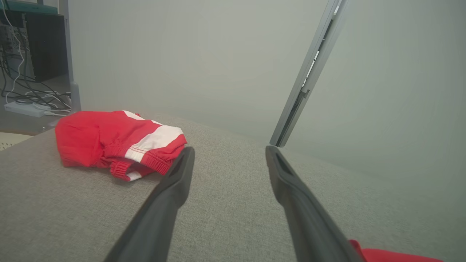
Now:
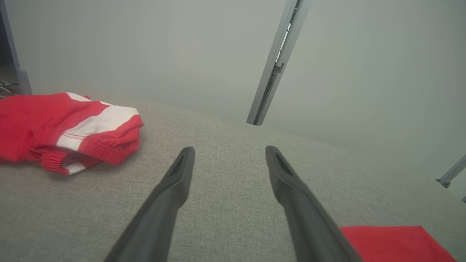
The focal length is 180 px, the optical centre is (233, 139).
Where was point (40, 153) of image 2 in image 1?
[110, 162]
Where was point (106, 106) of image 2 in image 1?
[158, 125]
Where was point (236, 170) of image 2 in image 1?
[264, 190]
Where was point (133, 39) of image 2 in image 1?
[173, 63]
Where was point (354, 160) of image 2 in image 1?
[378, 189]
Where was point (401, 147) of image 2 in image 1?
[431, 178]
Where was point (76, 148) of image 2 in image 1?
[139, 160]
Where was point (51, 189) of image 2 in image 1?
[115, 191]
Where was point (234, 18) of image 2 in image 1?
[265, 48]
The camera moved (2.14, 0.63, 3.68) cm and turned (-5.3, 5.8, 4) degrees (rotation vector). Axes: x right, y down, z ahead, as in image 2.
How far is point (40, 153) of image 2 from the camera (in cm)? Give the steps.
Match in image 1: (110, 162)
Lens distortion: too large to triangulate
Depth ≈ 18.0 cm
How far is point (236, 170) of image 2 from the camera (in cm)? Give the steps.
Match in image 1: (264, 190)
Lens distortion: small
Corrected for the turn = (264, 190) rotated by (5.3, -5.8, -4) degrees = (248, 170)
Parallax in x = 248 - 236 = 12 px
Pixels from centre = 248 - 233 = 15 px
Depth = (focal length × move right - pixels from centre × move ahead) / parallax = (180 × 2.14 - 15 × 3.68) / 12 = (385.2 - 55.2) / 12 = 330 / 12 = 27.5 cm
